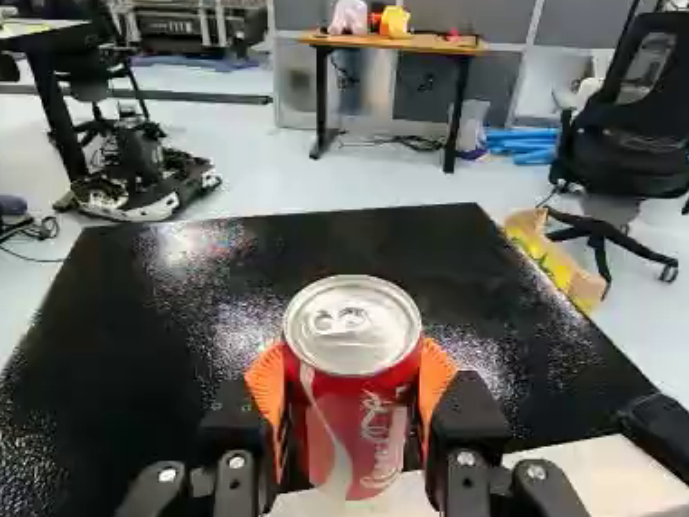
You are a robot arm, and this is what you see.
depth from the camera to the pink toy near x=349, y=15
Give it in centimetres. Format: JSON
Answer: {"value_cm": 248.3}
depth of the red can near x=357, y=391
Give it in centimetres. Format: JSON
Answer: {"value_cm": 15.8}
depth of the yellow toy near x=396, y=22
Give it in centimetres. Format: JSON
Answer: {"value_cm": 243.1}
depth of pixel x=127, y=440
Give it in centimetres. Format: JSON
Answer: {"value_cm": 26.1}
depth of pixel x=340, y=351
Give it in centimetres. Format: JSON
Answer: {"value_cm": 16.1}
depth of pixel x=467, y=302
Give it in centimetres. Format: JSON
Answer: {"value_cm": 38.6}
